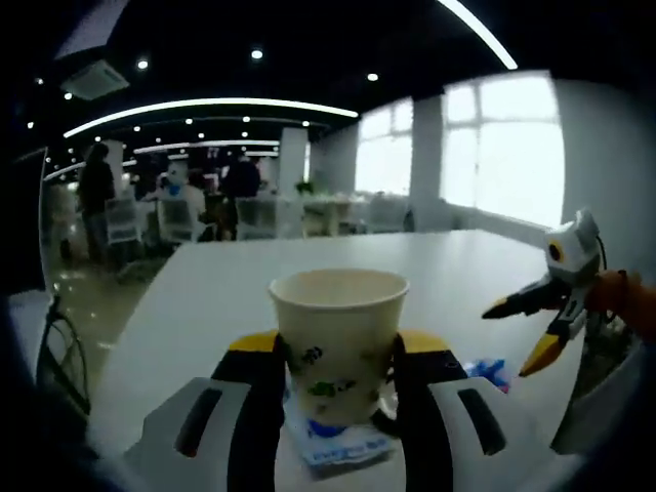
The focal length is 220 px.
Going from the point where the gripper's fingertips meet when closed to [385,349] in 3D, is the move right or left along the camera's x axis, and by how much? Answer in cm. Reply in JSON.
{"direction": "right", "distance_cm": 2.5}

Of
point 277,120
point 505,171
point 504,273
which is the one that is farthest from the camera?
point 277,120

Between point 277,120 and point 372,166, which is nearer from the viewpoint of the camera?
point 372,166

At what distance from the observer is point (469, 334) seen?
1.233ft

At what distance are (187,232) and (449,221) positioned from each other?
8.762 feet

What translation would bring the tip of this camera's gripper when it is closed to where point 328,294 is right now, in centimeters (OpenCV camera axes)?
(-0.2, -1.8, 0.3)

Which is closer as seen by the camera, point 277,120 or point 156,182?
point 156,182

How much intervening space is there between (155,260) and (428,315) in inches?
135.02

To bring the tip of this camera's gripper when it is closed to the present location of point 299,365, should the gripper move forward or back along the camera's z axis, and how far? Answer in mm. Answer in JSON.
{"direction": "back", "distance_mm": 37}

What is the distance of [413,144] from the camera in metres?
2.997

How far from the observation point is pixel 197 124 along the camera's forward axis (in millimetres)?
4221

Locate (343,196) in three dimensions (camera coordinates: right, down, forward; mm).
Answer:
(123, -721, 3500)

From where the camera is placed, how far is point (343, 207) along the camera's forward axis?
130.08 inches

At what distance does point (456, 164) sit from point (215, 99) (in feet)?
13.106

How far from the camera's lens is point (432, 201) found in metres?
1.638

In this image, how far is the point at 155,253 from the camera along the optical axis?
237.0cm

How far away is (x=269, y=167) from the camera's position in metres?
5.455

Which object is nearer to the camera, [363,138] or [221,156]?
[221,156]

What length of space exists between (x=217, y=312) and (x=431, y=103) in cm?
347.0

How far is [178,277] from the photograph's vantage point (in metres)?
0.537

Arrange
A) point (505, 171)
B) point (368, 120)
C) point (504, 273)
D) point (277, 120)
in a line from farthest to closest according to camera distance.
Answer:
1. point (277, 120)
2. point (368, 120)
3. point (505, 171)
4. point (504, 273)

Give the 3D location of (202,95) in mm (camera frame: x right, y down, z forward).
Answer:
(-2387, -2578, 2682)

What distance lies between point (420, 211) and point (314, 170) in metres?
5.188

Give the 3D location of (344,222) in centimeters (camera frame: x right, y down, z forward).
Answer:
(12.1, -24.8, 305.6)

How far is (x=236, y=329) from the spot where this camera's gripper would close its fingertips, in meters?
0.336

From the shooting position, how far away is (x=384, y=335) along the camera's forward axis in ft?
0.276

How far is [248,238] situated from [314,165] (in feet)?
15.529
